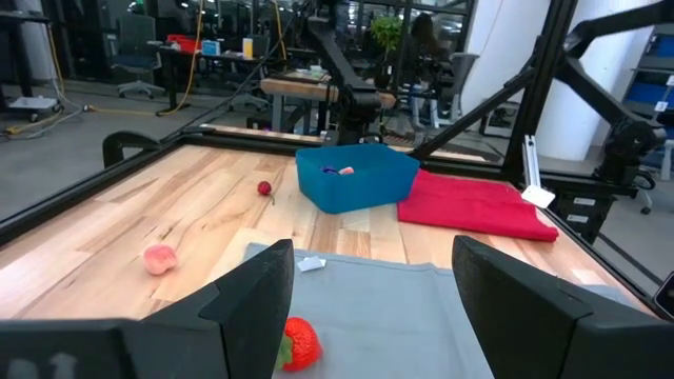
depth of the small white tag seen at (309, 262)
In centimeters, please.
Answer:
39.5 cm
The strawberry seen at (300, 345) vs point (293, 199), which is nearer the lens?
Answer:
the strawberry seen at (300, 345)
camera to point (118, 294) distance pls
In centimeters, please.
Answer:
32.1 cm
If I drew a straight line from point (23, 183) to the small white tag seen at (309, 262), how long would it be (centimeters)?
Answer:
283.5 cm
Which is closest to the camera between point (15, 116) and point (280, 154)?
Answer:
point (280, 154)
Find the depth of point (23, 183). In centimeters, please.
Answer:
228.4 cm
